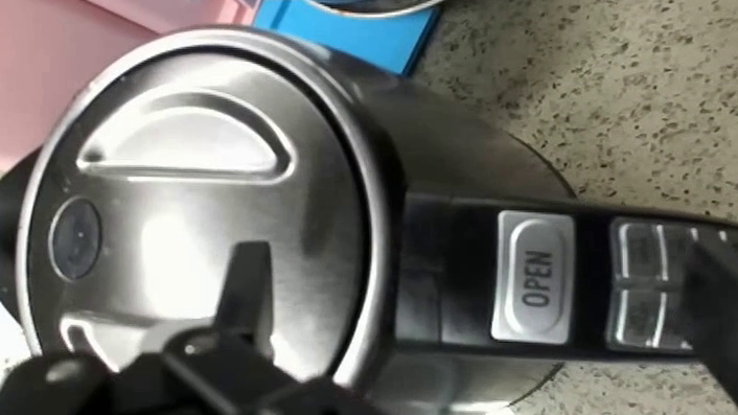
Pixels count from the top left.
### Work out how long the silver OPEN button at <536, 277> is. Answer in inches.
1 in.

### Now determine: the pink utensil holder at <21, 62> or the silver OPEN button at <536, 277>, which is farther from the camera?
The pink utensil holder.

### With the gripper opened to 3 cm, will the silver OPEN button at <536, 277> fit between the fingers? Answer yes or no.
Yes.

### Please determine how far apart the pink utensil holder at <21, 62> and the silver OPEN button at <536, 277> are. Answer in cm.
29 cm.

